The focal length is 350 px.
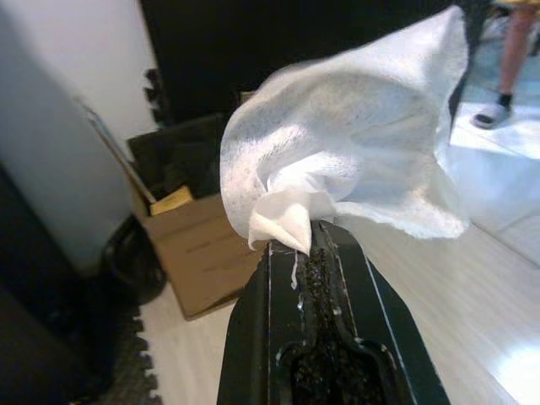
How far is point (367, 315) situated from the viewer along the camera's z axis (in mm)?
63

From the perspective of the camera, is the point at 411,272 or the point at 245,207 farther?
the point at 411,272

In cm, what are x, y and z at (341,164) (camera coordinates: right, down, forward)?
(2.2, -1.2, 10.6)

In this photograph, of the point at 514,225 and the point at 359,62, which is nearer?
the point at 359,62

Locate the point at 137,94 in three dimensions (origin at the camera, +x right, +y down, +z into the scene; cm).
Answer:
(-33.5, -27.5, 86.7)

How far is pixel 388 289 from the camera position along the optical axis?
6.8 centimetres

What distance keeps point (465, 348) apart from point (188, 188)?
0.766 metres

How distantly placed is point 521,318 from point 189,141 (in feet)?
3.067

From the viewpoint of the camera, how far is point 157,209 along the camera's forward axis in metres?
0.785

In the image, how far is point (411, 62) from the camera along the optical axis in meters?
0.093

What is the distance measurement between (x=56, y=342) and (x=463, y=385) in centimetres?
88.7

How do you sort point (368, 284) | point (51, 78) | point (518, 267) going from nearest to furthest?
1. point (368, 284)
2. point (51, 78)
3. point (518, 267)

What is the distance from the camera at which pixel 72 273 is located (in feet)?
2.948

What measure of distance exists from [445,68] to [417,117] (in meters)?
0.015

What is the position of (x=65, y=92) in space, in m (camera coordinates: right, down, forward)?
(-0.484, -0.261, 0.809)

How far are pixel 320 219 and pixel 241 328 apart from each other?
4.2 cm

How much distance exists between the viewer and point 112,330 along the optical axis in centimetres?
91.1

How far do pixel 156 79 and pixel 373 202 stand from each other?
0.795m

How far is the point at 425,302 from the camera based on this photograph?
35.86 inches

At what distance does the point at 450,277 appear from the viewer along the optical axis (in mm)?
960

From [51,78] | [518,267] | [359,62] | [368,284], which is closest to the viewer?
[368,284]

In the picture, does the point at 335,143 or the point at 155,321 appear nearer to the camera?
the point at 335,143

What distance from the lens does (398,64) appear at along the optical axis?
9.3 cm
